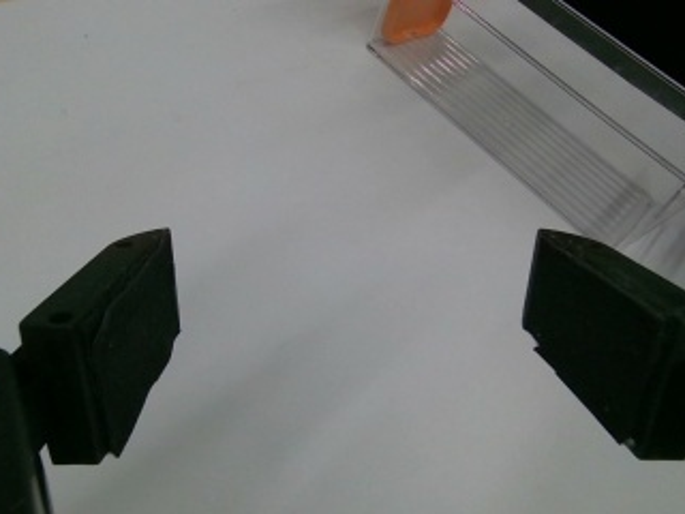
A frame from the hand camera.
closer to viewer the spot at pixel 129,360 vs the tray at 598,138 = spot at pixel 129,360
the spot at pixel 390,63 compared to the spot at pixel 264,78, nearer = spot at pixel 264,78
closer: the spot at pixel 463,135 or the spot at pixel 24,262 = spot at pixel 24,262
depth reading for the spot at pixel 307,313 (centimetres) = 24
camera-to-spot at pixel 647,470 distance (centimetres) = 25
point-to-point distance the tray at 598,138–the spot at pixel 390,63 (centimetres) = 19
